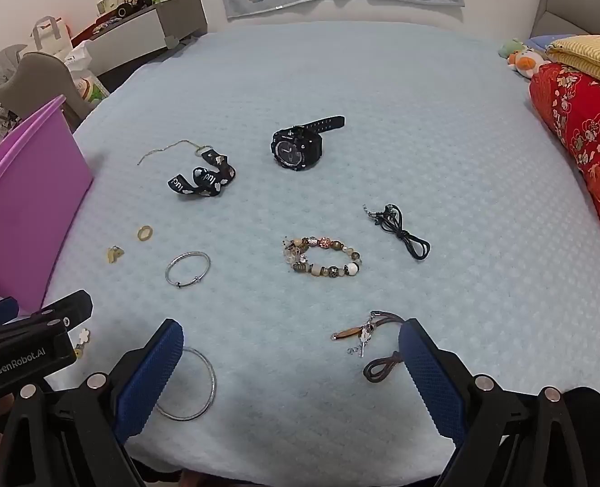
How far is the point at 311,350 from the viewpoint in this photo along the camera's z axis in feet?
0.744

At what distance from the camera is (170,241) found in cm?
30.9

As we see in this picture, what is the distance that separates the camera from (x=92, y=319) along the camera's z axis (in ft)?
0.833

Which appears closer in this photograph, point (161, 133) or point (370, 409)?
point (370, 409)

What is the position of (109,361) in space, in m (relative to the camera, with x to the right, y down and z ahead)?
(-0.204, 0.125, 0.226)

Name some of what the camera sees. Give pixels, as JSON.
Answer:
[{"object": "bead bracelet", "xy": [324, 256]}, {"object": "brown cord", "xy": [378, 375]}, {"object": "red blanket", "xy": [597, 161]}]

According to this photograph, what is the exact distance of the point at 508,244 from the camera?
0.267m

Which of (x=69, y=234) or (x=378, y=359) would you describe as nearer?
(x=378, y=359)

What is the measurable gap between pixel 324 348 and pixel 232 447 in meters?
0.120

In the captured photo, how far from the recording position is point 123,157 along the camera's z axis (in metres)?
0.442

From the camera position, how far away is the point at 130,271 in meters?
0.289

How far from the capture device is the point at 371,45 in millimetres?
680

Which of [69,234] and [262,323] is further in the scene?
[69,234]

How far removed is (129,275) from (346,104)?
441 millimetres

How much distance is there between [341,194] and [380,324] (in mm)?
161

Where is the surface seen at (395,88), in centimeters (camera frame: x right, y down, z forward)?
(20.1, -32.6, 49.2)

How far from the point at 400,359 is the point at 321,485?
128 millimetres

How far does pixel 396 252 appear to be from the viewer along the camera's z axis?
276mm
